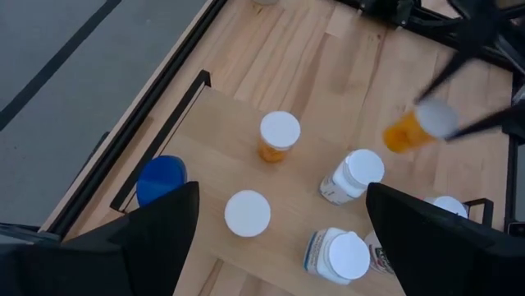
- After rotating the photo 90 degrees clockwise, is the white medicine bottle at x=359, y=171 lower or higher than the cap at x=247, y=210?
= lower
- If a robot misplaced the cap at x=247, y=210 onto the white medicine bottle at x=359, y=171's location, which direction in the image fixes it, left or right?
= left
